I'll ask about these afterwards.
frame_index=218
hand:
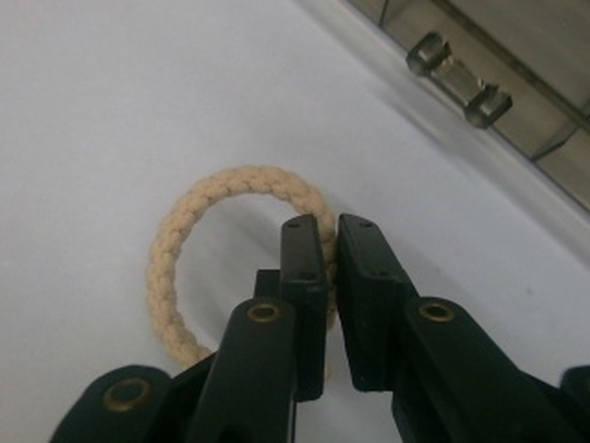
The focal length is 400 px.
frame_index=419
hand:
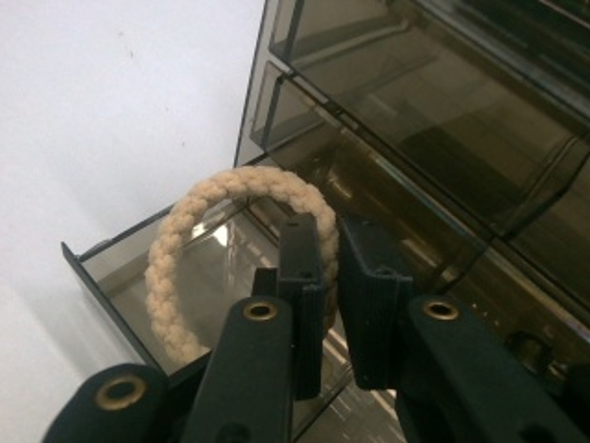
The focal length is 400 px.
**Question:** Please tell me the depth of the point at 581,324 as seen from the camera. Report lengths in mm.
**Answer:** Approximately 86 mm.

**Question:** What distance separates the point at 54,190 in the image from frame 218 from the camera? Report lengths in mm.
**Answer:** Estimated at 134 mm.

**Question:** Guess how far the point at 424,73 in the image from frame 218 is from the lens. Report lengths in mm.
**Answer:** I'd say 130 mm.

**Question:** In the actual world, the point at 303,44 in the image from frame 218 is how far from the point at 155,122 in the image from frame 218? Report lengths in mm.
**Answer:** Around 60 mm, point to point.

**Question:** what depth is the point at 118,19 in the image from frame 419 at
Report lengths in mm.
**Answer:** Around 220 mm.

